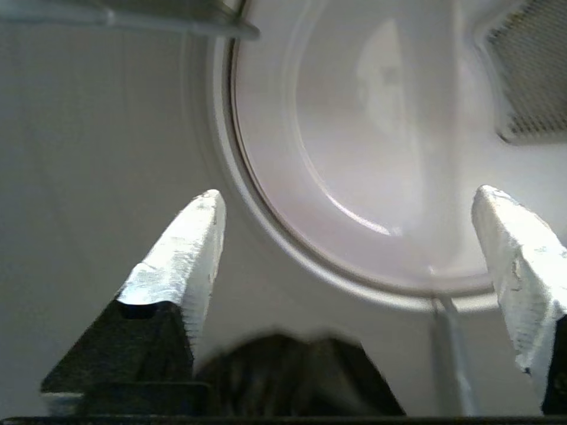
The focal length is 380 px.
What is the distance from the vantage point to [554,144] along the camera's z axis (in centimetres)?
52.0

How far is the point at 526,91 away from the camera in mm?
510

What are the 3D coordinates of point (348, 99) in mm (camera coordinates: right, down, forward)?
(103, -176, 592)

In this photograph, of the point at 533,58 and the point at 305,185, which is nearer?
the point at 533,58

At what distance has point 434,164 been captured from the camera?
59.0 centimetres

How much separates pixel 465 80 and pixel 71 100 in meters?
0.50

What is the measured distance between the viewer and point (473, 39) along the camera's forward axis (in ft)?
1.68

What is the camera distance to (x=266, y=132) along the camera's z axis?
1.997 feet

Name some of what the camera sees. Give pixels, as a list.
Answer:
- clothes (292, 372)

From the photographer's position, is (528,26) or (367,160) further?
(367,160)

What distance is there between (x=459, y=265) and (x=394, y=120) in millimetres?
261

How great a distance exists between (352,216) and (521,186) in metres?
0.27

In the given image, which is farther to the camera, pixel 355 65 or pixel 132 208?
pixel 355 65

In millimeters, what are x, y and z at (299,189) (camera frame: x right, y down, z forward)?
(29, -39, 647)

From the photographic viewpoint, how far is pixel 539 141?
0.53 meters

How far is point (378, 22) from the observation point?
0.54m

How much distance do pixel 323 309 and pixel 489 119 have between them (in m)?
0.39

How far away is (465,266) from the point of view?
60.5 cm
